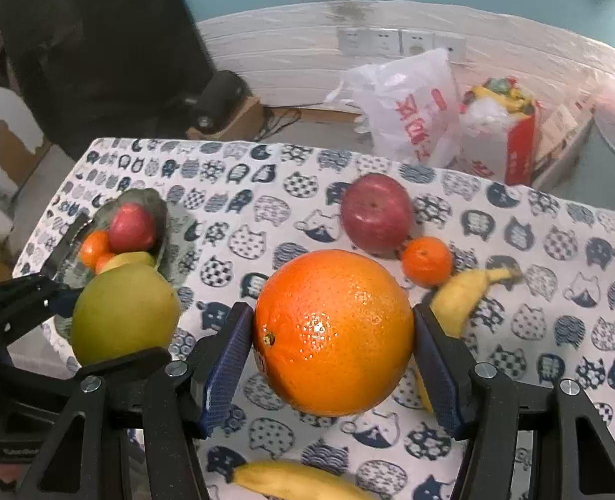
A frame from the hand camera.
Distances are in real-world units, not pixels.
Query: The spot at pixel (297,432) is how far from the spot at pixel (462,178)? No need to be exact. Write numbers in words.
Result: twelve inches
Query: The spot at pixel (134,118) is how far from the spot at pixel (523,450)? No need to be exact. Write numbers in words.
Result: forty-three inches
Query: The spot at pixel (377,421) is how far from the spot at pixel (95,203)? No need to be exact. Write numbers in words.
Result: twenty-four inches
